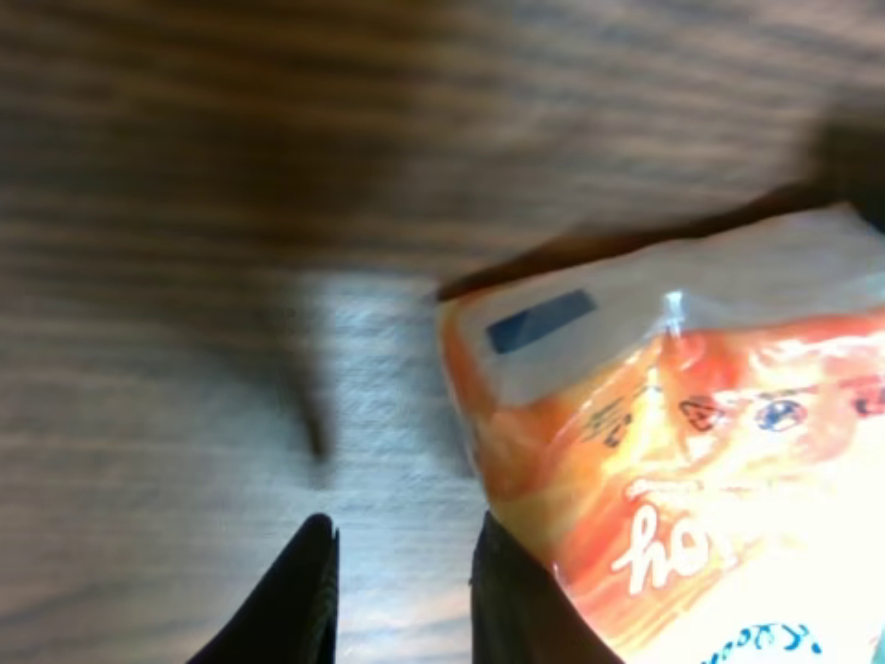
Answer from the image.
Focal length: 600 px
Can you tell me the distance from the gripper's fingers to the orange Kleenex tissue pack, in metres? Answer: 0.053 metres
